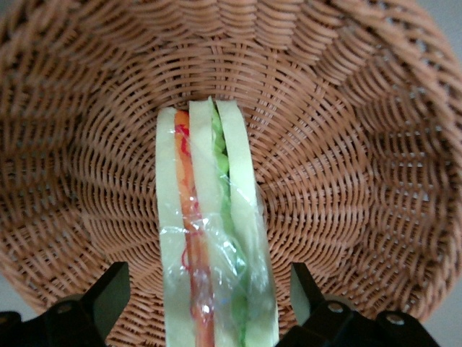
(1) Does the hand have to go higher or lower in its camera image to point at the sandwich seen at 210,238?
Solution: Up.
